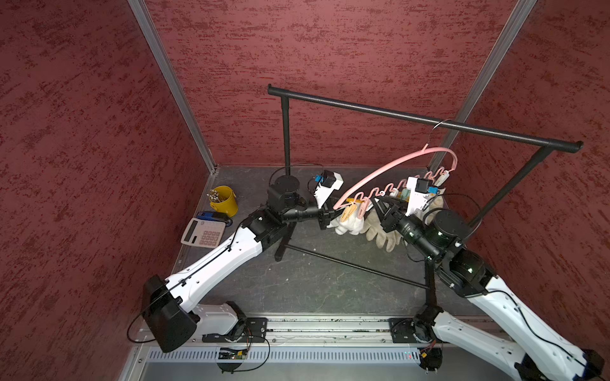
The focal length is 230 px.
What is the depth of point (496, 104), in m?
0.840
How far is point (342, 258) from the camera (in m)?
0.917
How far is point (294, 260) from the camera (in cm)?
91.0
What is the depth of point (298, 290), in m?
0.836
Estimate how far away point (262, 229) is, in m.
0.509
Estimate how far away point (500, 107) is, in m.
0.825
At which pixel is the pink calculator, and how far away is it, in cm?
(207, 230), 96.3 cm
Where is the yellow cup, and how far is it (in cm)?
(223, 199), 94.6 cm
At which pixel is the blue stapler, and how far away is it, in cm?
(221, 217), 97.5 cm
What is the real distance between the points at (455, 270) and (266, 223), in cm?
40.2
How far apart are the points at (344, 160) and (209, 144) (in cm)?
69.8
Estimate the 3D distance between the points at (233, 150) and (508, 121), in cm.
115.4
